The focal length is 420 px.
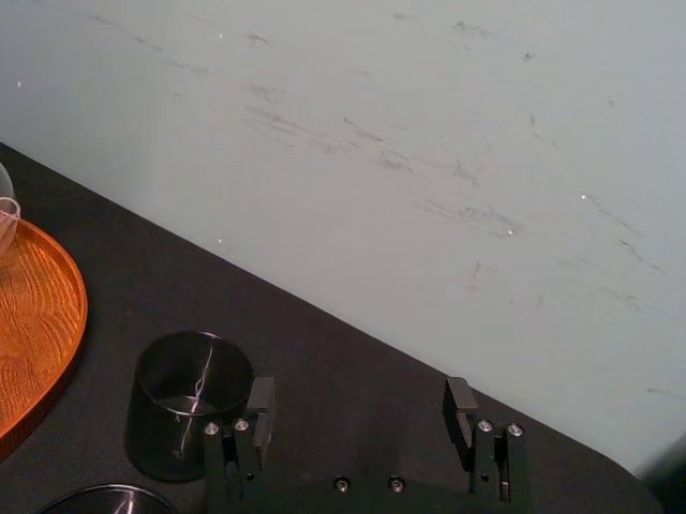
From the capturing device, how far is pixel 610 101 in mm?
314

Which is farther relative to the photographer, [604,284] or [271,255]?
[271,255]

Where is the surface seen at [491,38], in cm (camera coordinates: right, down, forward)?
(11.3, -17.5, 32.4)

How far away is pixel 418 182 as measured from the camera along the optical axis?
37.8cm

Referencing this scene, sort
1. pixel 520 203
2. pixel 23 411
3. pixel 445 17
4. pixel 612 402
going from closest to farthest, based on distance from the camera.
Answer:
pixel 23 411, pixel 445 17, pixel 520 203, pixel 612 402

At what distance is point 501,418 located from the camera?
1.282 feet

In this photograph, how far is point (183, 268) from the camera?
42.0 centimetres

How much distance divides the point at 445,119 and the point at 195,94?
0.242 metres

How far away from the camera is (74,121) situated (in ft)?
1.523

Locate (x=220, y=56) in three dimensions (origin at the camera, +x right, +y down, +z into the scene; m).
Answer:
(-0.117, -0.194, 0.391)

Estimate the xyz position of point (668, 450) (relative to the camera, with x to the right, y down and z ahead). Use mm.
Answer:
(300, 174, 389)

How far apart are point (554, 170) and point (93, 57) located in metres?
0.459

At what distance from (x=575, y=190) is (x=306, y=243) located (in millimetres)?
247

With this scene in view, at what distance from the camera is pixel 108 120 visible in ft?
1.478

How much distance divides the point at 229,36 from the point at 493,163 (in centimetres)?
26.3

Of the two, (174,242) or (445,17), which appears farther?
(174,242)

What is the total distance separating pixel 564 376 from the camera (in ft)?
1.299

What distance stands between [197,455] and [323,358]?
16.0 centimetres

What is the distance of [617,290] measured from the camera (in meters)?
0.357

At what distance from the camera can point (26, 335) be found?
283mm

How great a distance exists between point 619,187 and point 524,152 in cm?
7.8

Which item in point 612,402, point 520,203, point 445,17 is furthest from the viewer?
point 612,402

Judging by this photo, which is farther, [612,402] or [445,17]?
[612,402]
